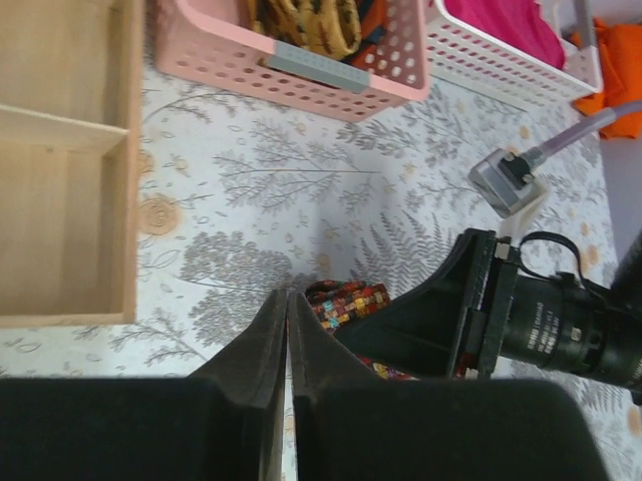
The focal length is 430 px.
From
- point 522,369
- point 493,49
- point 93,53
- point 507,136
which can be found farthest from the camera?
point 507,136

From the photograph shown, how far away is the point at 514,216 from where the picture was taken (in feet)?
0.922

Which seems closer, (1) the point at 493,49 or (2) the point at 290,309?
(2) the point at 290,309

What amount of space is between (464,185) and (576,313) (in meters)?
0.254

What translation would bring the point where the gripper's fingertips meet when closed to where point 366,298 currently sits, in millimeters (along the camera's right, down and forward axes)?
(44, 22, 172)

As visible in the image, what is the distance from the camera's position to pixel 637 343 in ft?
0.837

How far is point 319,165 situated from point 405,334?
0.171 meters

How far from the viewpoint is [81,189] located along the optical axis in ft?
0.874

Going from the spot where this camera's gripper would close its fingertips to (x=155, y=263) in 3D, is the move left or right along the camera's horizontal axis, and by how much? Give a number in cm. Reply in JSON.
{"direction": "left", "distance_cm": 10.2}

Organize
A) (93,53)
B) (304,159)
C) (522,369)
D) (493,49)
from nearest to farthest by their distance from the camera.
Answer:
(93,53)
(304,159)
(493,49)
(522,369)

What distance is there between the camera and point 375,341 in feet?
0.950

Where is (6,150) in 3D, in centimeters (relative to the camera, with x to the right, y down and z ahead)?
(-18.8, -5.4, 24.6)

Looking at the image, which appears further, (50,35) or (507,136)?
(507,136)

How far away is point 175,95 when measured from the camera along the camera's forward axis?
1.040 ft

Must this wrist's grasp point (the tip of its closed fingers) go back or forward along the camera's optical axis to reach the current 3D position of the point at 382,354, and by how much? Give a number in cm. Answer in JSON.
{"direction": "forward", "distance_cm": 14.0}

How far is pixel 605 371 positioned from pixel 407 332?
115 millimetres

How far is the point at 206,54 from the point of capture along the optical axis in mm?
287

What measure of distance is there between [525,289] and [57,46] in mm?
337

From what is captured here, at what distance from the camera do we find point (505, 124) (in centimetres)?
56.5

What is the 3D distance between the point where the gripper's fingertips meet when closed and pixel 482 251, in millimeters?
156

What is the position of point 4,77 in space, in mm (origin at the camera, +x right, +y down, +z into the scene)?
(-194, -100, 252)

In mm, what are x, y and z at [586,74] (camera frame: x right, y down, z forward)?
(327, -205, 550)

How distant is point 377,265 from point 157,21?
0.867 feet

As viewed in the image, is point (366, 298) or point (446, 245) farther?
point (446, 245)

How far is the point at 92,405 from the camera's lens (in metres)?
0.031

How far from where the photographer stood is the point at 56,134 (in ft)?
0.796

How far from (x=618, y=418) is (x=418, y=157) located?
1.540ft
